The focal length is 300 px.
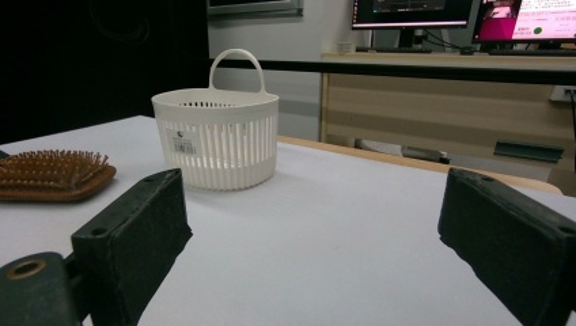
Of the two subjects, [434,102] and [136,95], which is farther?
[136,95]

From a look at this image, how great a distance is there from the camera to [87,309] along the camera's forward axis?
6.2 cm

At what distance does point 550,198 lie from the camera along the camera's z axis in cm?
32.6

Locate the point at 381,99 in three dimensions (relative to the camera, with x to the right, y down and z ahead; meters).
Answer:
(0.447, -0.300, 1.407)

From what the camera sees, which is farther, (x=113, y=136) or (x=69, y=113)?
(x=69, y=113)

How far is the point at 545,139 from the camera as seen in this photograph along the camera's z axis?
1150mm

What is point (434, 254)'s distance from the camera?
241 mm

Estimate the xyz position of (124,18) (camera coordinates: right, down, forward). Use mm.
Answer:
(-790, -701, 1421)

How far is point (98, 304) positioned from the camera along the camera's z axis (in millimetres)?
63

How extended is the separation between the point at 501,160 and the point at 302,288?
1394mm

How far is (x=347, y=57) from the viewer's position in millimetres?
1361

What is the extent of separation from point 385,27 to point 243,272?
1750 millimetres

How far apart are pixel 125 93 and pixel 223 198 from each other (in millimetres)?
1432

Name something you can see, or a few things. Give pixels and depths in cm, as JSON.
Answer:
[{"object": "brush", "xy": [53, 175], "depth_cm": 32.4}]

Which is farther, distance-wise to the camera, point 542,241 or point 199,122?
point 199,122

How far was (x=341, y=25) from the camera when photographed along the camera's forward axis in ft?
5.286

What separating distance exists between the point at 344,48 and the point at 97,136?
1173 millimetres

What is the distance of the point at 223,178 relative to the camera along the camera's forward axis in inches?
13.17
